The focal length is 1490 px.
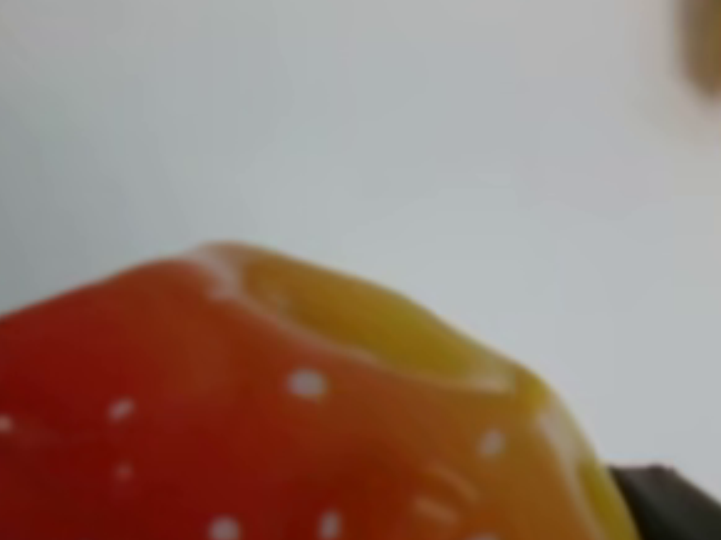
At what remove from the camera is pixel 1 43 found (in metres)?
0.264

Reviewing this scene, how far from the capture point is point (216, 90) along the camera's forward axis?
10.77 inches

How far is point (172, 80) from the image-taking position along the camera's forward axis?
27.1cm

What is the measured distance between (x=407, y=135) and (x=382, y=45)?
0.68 inches

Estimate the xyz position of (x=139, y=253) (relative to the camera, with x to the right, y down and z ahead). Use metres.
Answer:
(-0.041, -0.003, 0.277)

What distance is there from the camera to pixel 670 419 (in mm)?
306

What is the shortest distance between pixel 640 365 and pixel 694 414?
0.016 meters

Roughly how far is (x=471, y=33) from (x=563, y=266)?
0.049 meters

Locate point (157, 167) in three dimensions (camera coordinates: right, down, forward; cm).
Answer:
(-3.7, -1.9, 27.4)

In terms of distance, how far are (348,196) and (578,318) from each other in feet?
0.171

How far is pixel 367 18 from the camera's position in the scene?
0.908 feet

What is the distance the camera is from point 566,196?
0.292m

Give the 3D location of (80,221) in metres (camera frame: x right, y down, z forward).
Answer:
(-0.052, -0.009, 0.274)

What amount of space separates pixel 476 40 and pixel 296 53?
0.111 feet

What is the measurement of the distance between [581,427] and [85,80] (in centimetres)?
11.7

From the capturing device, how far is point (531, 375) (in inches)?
11.31

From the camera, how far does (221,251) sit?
27.9 cm

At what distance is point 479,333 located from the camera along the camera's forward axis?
0.295 m
